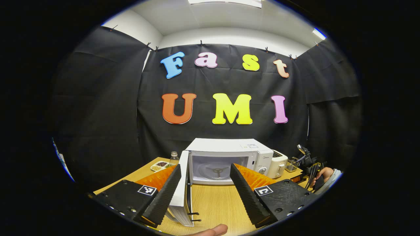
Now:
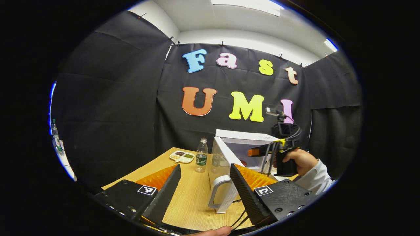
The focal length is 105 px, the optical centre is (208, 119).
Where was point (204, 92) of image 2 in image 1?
[183, 98]
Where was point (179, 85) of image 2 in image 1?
[158, 93]
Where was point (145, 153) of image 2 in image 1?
[133, 164]
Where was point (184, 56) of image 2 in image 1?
[162, 62]
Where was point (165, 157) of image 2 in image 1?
[147, 169]
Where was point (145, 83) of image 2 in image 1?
[124, 95]
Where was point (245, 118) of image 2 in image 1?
[231, 121]
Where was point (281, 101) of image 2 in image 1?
[272, 98]
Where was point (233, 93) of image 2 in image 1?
[215, 96]
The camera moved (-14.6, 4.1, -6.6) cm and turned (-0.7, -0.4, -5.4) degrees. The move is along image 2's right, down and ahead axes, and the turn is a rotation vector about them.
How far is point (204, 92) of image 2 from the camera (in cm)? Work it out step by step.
Match in image 1: (183, 98)
Lens distortion: too large to triangulate
Depth ~ 91.9 cm
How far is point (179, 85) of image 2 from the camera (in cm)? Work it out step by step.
Match in image 1: (158, 93)
Lens distortion: too large to triangulate
Depth ~ 90.7 cm
